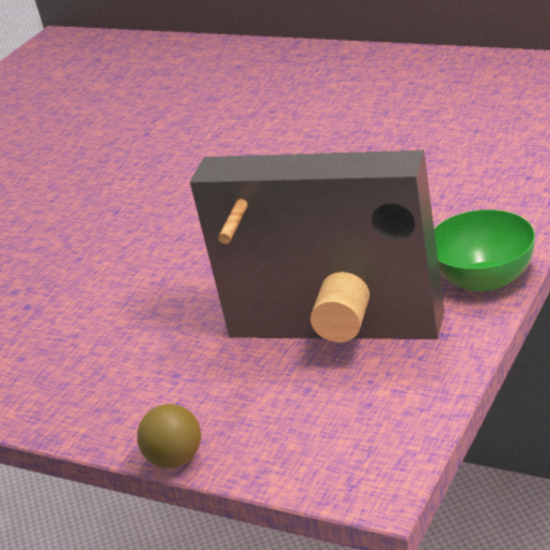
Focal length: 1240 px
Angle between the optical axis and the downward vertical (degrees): 57°
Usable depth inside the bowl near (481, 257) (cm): 5 centimeters
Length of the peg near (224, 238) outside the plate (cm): 6 centimeters
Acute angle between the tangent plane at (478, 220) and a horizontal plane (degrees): 79°
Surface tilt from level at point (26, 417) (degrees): 0°
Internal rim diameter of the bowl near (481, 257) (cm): 11 centimeters
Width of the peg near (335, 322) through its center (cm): 5 centimeters
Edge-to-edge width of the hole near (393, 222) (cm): 4 centimeters
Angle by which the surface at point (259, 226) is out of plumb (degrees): 0°
